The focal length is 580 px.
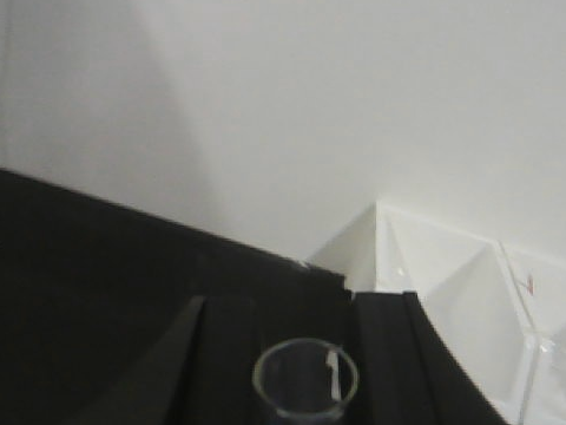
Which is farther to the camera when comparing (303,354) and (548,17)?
(548,17)

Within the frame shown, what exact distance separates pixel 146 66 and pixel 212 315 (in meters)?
0.580

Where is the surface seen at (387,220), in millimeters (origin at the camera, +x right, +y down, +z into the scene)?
(120, 9, 663)

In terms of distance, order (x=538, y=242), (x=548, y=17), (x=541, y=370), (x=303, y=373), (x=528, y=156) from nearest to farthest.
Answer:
(x=303, y=373), (x=541, y=370), (x=548, y=17), (x=528, y=156), (x=538, y=242)

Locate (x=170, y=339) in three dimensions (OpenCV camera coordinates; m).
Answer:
(-0.018, 0.021, 0.097)

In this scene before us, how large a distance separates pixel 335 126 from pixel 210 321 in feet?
1.822

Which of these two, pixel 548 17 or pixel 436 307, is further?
pixel 436 307

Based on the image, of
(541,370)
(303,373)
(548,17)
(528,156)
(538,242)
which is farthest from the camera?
(538,242)

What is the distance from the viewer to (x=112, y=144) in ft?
2.264

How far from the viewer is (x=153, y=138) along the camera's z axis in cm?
68.0

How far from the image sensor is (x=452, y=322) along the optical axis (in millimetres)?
672

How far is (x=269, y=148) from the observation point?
66.6cm

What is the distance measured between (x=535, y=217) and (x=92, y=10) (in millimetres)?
541

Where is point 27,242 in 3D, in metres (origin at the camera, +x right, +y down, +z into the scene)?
(-0.264, 0.031, 0.620)

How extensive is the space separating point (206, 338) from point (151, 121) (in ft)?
1.966

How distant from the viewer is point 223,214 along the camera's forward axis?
71.6cm

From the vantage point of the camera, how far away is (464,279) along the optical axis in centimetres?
68.1

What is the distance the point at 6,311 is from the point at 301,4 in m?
0.403

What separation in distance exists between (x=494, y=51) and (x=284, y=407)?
0.574 meters

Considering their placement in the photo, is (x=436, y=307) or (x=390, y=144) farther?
(x=436, y=307)

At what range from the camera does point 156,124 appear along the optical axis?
671 mm

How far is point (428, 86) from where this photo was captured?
60.9 cm

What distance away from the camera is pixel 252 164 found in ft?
2.226
